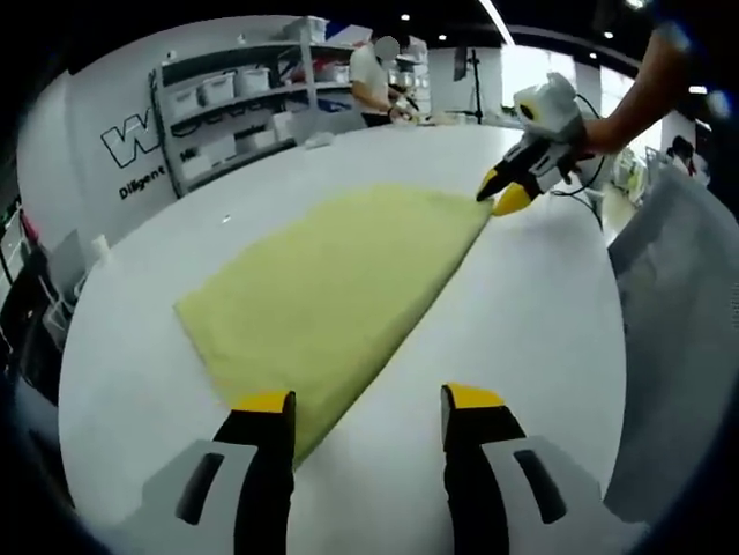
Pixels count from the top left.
Does the yellow garment at (346, 289) fall at a range of less than 10 centimetres from the camera? (Y/N) -> N
Find the distance between the white table at (531, 324) and the camera. In centimetres, please. -> roughly 15 centimetres
Tell me the distance between the white table at (531, 324) and the spot at (340, 75). In centimetres, please. -> roughly 322 centimetres
what depth is the spot at (340, 75) at
In centimetres, please. -> roughly 219 centimetres
Find the depth of the spot at (416, 456). In centimetres, please. -> roughly 10 centimetres
in the picture how much farther away the spot at (222, 127) is than the spot at (184, 389)
In centimetres, please. -> roughly 174 centimetres
Which is farther away in this picture, the spot at (308, 350) or the spot at (256, 276)? -> the spot at (256, 276)
Give me the depth of the spot at (397, 282). In centimetres, please. -> roughly 21 centimetres
